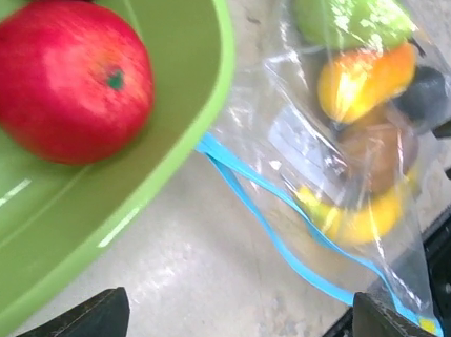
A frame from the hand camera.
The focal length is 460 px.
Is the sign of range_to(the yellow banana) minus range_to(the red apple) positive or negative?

positive

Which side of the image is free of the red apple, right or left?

right

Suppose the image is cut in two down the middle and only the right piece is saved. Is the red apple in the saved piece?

no

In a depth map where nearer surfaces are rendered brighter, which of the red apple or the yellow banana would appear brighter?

the red apple

